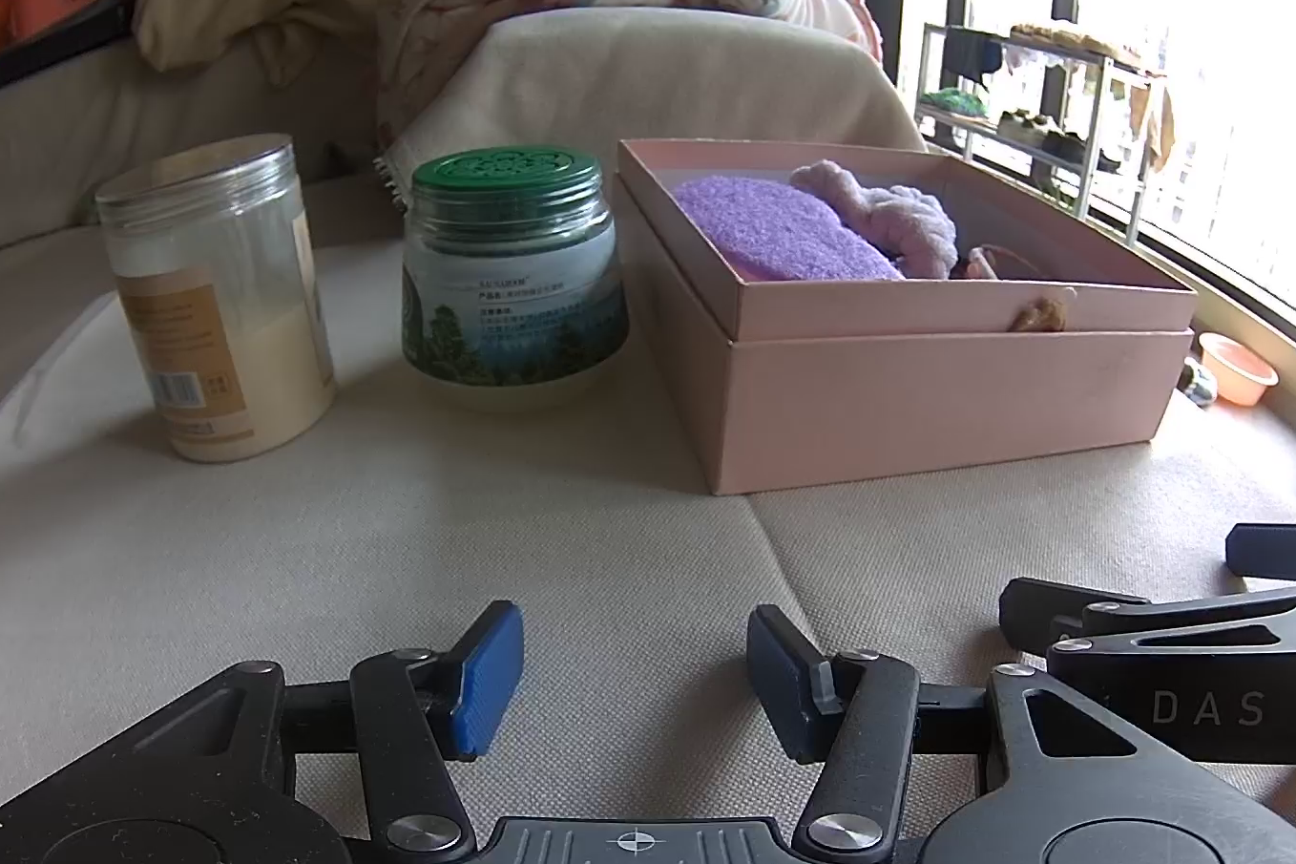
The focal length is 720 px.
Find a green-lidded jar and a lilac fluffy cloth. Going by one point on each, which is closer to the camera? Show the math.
Green-lidded jar: at (511, 282), depth ≈ 21.8 cm
Lilac fluffy cloth: at (893, 215), depth ≈ 27.8 cm
Depths: 21.8 < 27.8
Closer to the camera: green-lidded jar
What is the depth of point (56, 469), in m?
0.22
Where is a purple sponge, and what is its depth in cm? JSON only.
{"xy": [774, 229], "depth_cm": 23.7}
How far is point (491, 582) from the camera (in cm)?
18.4
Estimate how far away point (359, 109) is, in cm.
83.4
